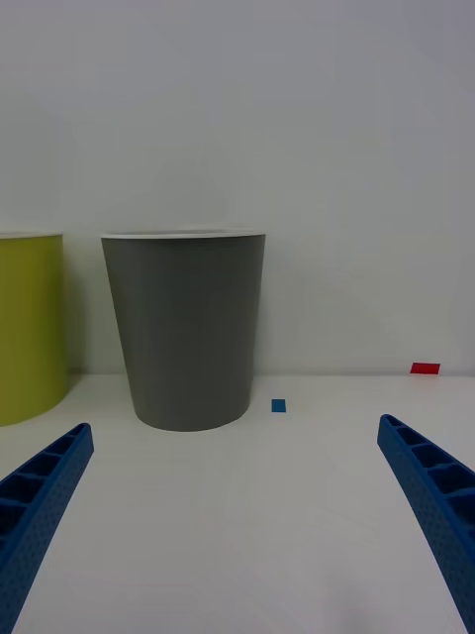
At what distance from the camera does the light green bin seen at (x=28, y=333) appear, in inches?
It's about 18.2 inches away.
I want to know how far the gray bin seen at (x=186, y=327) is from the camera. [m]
Around 0.413 meters.
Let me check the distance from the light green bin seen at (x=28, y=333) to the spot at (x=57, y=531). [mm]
Looks like 239 millimeters.
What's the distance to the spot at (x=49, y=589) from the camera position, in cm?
Close to 26.4 centimeters.
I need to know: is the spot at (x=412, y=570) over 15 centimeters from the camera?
yes
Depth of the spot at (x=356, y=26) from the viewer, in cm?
The depth is 48.3 centimeters.
